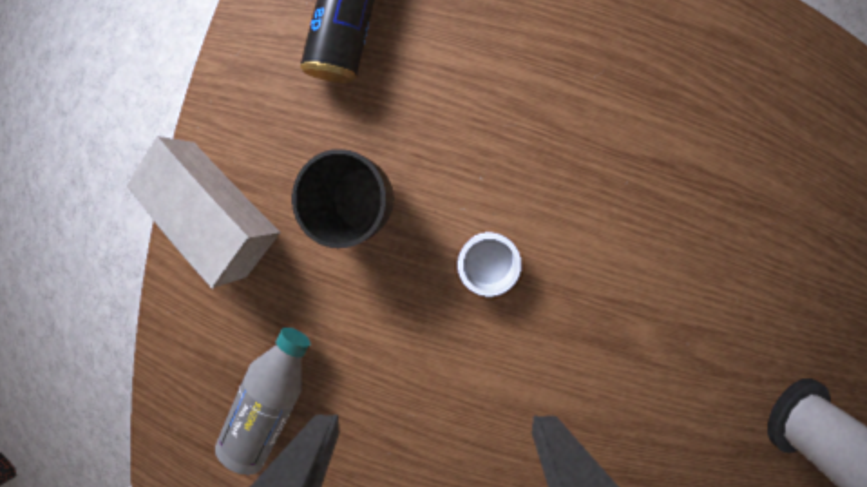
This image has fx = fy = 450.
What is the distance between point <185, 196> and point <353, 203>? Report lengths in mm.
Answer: Approx. 157 millimetres
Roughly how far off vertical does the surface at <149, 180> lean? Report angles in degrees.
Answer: Approx. 90 degrees
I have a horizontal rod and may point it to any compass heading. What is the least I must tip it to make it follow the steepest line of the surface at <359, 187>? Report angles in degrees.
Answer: Approx. 0 degrees
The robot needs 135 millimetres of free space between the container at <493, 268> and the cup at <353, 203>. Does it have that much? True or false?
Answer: False
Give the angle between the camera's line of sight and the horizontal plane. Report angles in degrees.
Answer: Approx. 82 degrees
